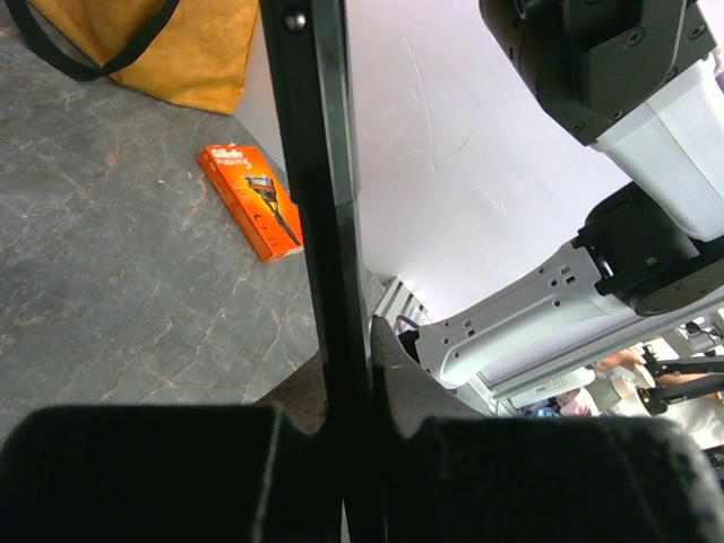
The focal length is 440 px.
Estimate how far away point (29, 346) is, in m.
0.349
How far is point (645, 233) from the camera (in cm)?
34.1
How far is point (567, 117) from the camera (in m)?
0.186
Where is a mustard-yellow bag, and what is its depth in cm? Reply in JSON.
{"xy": [179, 51], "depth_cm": 57.2}
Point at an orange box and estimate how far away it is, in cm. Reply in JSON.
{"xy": [257, 200], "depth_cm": 61.6}
